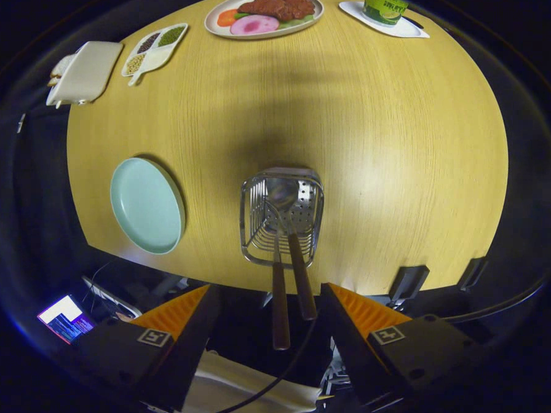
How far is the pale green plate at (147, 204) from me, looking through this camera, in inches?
13.4
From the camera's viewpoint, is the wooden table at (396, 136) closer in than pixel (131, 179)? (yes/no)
Yes.
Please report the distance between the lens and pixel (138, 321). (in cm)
7.4
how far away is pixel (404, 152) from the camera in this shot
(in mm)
220
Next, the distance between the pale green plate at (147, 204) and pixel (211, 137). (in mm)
204
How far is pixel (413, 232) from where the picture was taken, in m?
0.250
